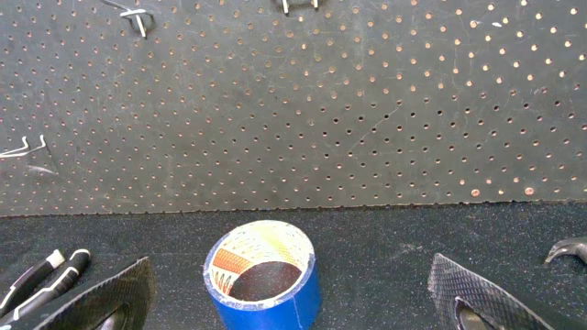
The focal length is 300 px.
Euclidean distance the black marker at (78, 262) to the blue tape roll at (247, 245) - 201mm
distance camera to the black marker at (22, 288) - 303mm
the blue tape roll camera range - 283mm
